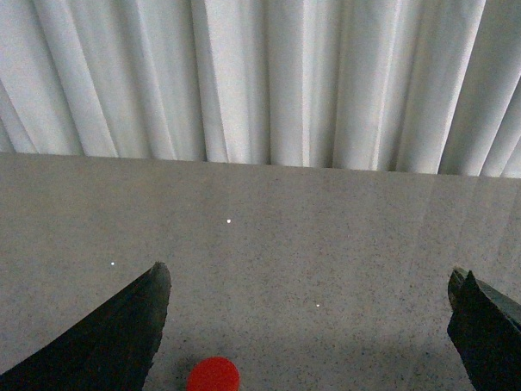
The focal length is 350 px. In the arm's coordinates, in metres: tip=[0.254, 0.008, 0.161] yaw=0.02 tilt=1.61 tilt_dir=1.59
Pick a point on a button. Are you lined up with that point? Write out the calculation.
Button: at (213, 382)
Spot straight below the gripper: below the image
Gap right in the image ≈ -0.049 m
Gap up in the image ≈ 0.073 m
Image right, in the arm's axes = (cos(yaw), sin(yaw)) = (cos(0.02), sin(0.02)) = (1.000, 0.020)
Image up, in the arm's axes = (-sin(yaw), cos(yaw)) = (-0.020, 1.000)
Move = gap right · image right + gap up · image up = -0.049 · (1.000, 0.020) + 0.073 · (-0.020, 1.000) = (-0.050, 0.072) m
Goal = tip + move = (0.254, 0.008) + (-0.050, 0.072) = (0.204, 0.080) m
Distance to move = √((-0.050)² + 0.072²) = 0.088 m
Lined up (within 0.02 m)? 0.088 ≥ 0.02, so no
